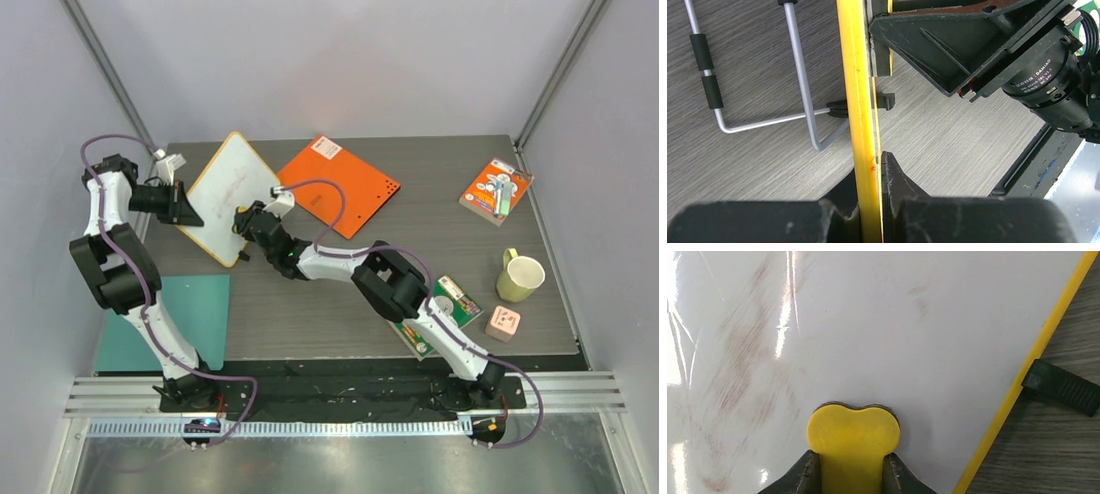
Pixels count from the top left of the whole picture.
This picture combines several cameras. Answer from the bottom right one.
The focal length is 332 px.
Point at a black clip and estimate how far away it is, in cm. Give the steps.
Location: (1064, 386)
Endpoints: (1057, 401), (1070, 372)
Size in pixels = sqrt((1070 - 1057)^2 + (401 - 372)^2) = 32 px
Physical size ≈ 1.3 cm
Distance = focal length * physical size / size in pixels = 332 * 1.3 / 32 = 13.5 cm
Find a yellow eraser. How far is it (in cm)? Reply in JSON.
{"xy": [850, 452], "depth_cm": 13.1}
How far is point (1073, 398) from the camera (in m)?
0.142
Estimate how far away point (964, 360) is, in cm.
14.4
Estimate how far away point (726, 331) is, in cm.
14.0
